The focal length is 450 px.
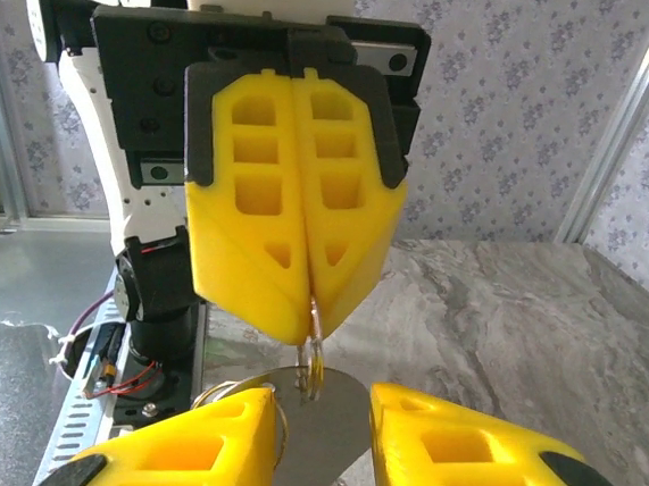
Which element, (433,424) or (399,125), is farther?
(399,125)

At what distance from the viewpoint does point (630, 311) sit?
2.285ft

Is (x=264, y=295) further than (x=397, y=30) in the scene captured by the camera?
No

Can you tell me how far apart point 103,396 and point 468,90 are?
2.227ft

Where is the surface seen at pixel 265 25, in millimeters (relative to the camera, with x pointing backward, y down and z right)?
(-124, -62, -17)

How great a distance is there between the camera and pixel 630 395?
1.765 ft

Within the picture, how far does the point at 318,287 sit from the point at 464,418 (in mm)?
35

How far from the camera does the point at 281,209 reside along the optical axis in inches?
3.86

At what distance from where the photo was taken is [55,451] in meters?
0.384

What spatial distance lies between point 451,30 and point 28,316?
70.0 centimetres

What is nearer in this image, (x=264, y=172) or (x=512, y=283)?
(x=264, y=172)

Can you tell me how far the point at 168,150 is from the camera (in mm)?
145

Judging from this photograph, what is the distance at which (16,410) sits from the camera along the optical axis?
41.3 cm

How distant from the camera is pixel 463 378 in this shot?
0.525 metres

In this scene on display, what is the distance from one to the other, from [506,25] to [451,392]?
21.97 inches

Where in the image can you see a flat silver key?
[319, 434]

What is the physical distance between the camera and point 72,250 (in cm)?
63.4

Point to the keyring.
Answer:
[315, 354]

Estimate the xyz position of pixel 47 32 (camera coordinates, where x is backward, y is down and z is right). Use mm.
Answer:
(-389, -189, -249)
